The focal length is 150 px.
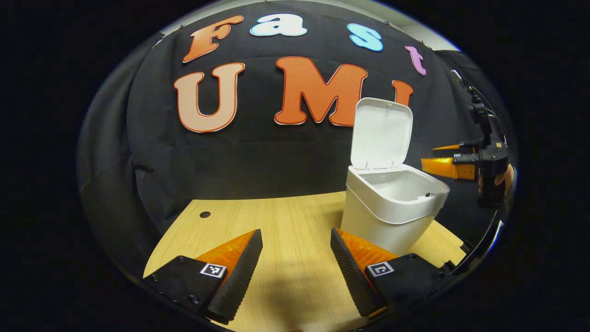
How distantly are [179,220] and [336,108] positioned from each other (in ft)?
2.872

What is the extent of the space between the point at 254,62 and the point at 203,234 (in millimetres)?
763

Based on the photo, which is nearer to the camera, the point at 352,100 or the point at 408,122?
the point at 408,122

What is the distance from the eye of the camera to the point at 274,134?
1.692 feet

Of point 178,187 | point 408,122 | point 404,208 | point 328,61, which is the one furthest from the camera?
point 178,187

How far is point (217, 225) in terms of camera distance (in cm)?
51.8

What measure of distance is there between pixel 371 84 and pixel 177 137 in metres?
0.835

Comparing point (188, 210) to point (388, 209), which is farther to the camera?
point (188, 210)

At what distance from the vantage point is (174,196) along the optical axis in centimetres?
51.7

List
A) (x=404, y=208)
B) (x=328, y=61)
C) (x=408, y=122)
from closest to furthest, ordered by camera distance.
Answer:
(x=404, y=208)
(x=408, y=122)
(x=328, y=61)

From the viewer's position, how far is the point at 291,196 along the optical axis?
67.6cm

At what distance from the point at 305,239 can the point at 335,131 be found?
0.476m

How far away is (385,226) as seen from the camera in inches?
7.60

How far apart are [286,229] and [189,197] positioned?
1.579 ft

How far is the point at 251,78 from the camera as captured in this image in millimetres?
403

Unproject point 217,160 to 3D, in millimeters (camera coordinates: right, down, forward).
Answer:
(-297, -44, 512)

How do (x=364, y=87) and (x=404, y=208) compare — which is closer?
(x=404, y=208)

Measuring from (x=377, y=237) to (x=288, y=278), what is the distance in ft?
0.965

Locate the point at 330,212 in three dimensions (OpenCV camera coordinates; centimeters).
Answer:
(15.2, 20.5, 60.0)

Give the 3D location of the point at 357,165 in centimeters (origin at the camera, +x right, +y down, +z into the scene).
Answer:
(15.5, -1.4, 34.1)

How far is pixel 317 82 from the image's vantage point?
43.7cm

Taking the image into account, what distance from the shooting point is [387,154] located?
336 mm

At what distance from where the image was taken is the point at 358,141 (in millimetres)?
316
